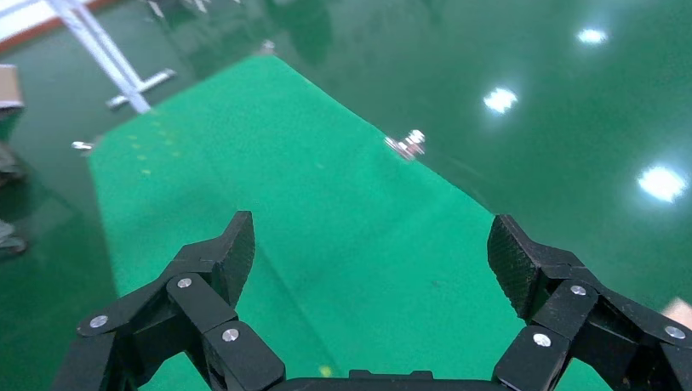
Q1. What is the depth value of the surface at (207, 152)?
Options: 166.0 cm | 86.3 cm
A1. 86.3 cm

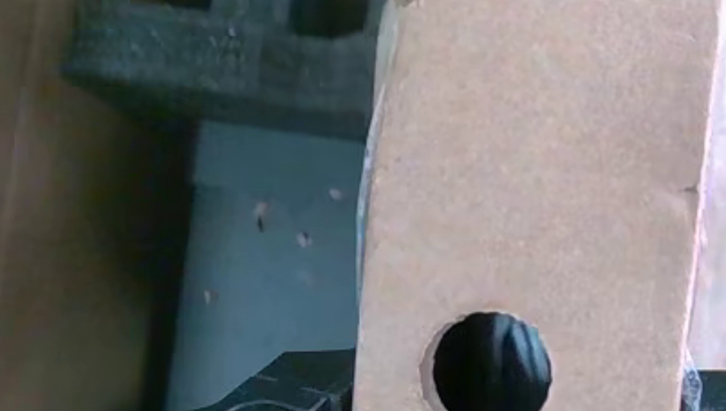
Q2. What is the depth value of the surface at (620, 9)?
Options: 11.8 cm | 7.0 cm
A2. 11.8 cm

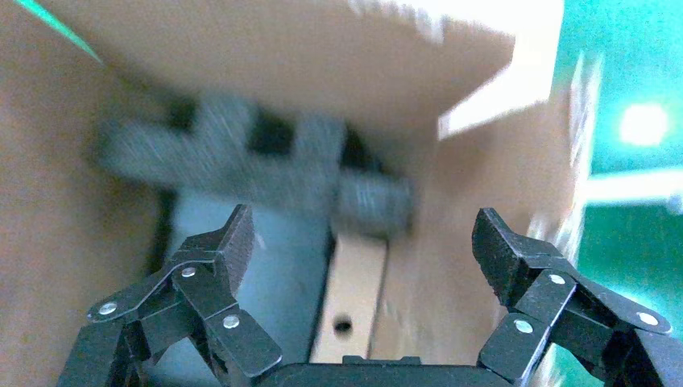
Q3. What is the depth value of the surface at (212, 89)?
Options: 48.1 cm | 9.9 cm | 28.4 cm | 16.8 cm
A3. 28.4 cm

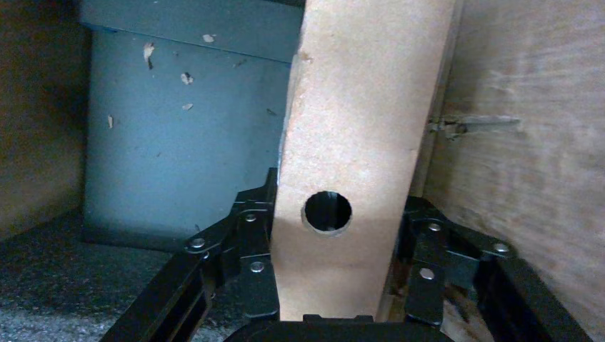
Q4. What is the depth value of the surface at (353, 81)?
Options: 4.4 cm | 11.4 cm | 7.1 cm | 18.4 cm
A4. 11.4 cm

